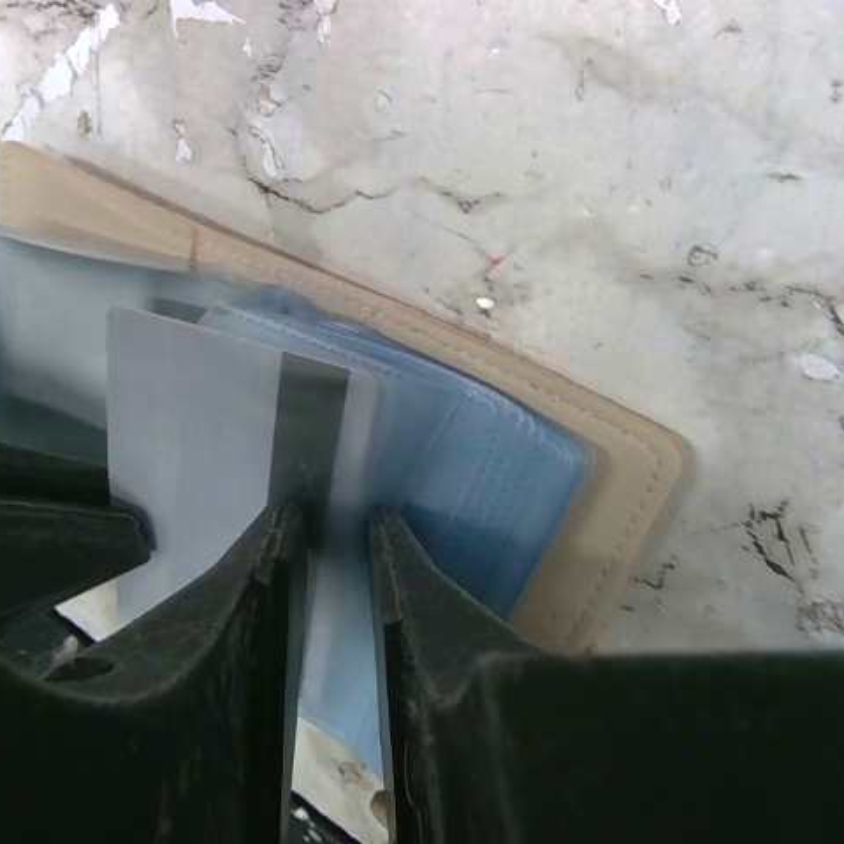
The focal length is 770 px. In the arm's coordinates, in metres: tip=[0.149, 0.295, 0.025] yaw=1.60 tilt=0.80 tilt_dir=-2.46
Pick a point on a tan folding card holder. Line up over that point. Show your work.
Tan folding card holder: at (60, 201)
Spot straight below the gripper: (337, 522)
Gap right in the image ≈ -0.085 m
Gap up in the image ≈ 0.063 m
Image right, in the arm's axes = (cos(yaw), sin(yaw)) = (cos(1.60), sin(1.60)) = (-0.029, 1.000)
Image up, in the arm's axes = (-sin(yaw), cos(yaw)) = (-1.000, -0.029)
Move = gap right · image right + gap up · image up = -0.085 · (-0.029, 1.000) + 0.063 · (-1.000, -0.029) = (-0.061, -0.087) m
Goal = tip + move = (0.149, 0.295) + (-0.061, -0.087) = (0.088, 0.208) m
Distance to move = √((-0.061)² + (-0.087)²) = 0.106 m
Lined up before moving (within 0.02 m)? 0.106 ≥ 0.02, so no
